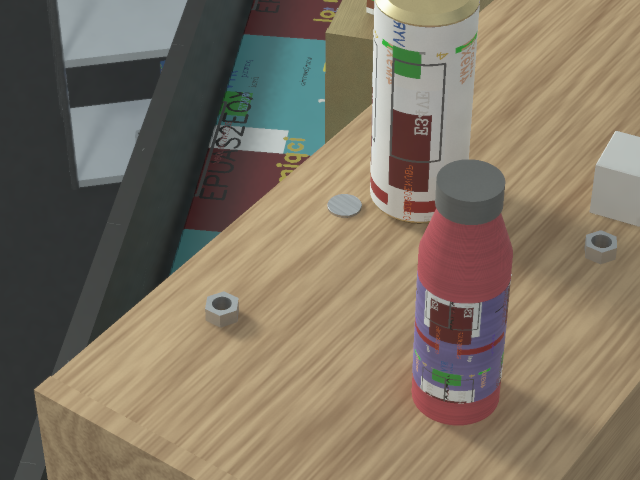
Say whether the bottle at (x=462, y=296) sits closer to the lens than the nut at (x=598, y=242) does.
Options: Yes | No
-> Yes
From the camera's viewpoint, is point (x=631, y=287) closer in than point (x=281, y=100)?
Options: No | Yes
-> Yes
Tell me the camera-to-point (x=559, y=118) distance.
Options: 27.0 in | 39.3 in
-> 39.3 in
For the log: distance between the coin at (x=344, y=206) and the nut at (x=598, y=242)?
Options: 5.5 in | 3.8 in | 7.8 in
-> 5.5 in
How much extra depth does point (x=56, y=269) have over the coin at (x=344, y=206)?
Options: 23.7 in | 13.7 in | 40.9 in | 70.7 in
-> 70.7 in
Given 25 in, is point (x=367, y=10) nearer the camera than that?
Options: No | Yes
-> No
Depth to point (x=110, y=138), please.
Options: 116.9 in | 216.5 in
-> 116.9 in
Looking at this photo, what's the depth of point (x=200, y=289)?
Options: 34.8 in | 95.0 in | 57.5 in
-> 34.8 in
